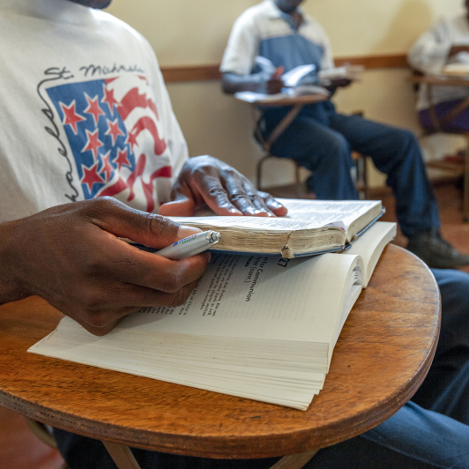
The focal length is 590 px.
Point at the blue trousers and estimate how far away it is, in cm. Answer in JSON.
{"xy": [404, 428], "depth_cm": 58.7}
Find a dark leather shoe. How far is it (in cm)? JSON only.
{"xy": [437, 251], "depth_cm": 206.5}
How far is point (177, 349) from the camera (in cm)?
52.0
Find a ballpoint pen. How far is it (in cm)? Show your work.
Pixel: (189, 245)
Opposite edges: (154, 253), (219, 235)
Apparent size = sqrt((219 - 154)^2 + (253 - 235)^2) = 67 px
Physical size: about 5.7 cm
Distance from the camera = focal length * physical size / apparent size = 590 * 5.7 / 67 = 50.2 cm
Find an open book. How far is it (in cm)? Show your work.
Pixel: (238, 325)
Opposite edges: (32, 352), (365, 286)
Apparent size = sqrt((365 - 32)^2 + (352 - 286)^2) = 339 px
Physical size: about 30.2 cm
Distance from the camera = focal length * physical size / apparent size = 590 * 30.2 / 339 = 52.6 cm
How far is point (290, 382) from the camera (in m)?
0.47
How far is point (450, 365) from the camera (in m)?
0.77
